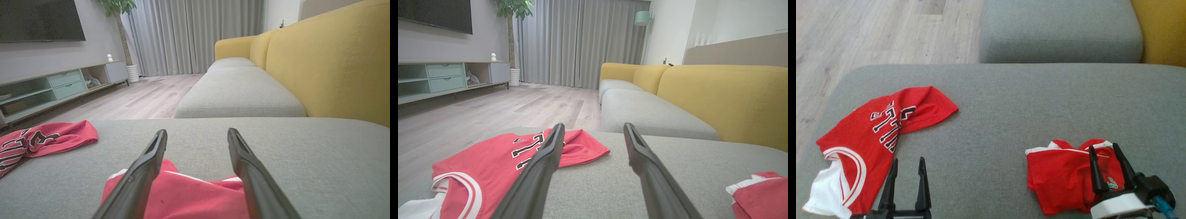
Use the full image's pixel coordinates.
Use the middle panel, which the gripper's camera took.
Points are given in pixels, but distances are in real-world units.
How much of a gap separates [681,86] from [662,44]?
5.026ft

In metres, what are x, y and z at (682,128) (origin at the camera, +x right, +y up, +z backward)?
(0.428, -0.058, -0.708)

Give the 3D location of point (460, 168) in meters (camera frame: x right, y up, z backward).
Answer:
(-0.221, -0.088, -0.239)

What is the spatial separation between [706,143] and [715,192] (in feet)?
0.891

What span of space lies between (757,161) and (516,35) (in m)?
4.325

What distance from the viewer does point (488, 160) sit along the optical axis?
0.247 metres

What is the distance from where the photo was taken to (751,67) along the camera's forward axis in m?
0.691

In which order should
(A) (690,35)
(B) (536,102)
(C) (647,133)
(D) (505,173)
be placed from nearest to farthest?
(D) (505,173) → (C) (647,133) → (A) (690,35) → (B) (536,102)

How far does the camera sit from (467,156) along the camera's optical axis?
0.846 feet

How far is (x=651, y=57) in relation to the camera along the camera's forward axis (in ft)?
9.284

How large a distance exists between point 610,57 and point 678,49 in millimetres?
1930

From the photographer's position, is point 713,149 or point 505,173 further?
point 713,149

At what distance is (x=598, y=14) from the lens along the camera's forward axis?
10.880 ft

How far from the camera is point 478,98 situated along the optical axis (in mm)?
2018

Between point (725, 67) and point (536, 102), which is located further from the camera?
point (536, 102)

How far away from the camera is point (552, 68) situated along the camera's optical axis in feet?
12.091

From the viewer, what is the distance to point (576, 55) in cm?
358.3
